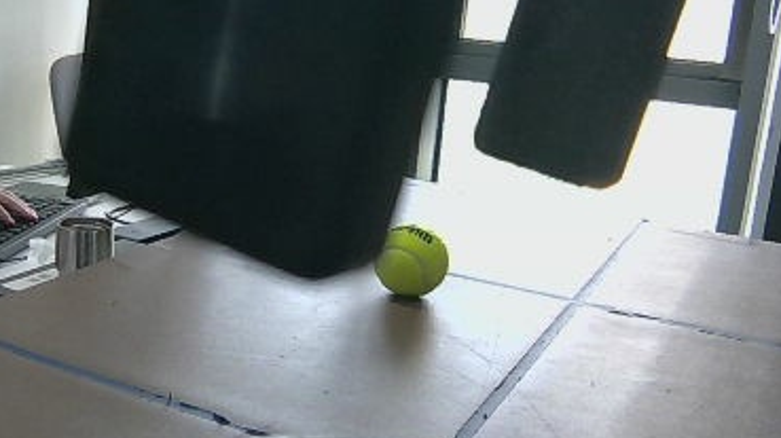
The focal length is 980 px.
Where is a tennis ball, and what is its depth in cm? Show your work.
Position in the image: (415, 261)
Opposite edges: (399, 295), (427, 229)
Apparent size = √((427 − 399)² + (295 − 229)²) = 72 px
Actual size ≈ 6.4 cm
Depth = focal length × actual size ÷ apparent size = 980 × 6.4 ÷ 72 = 87.1 cm
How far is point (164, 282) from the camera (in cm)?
88.1
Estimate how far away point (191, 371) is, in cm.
69.7
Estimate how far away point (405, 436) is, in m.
0.619
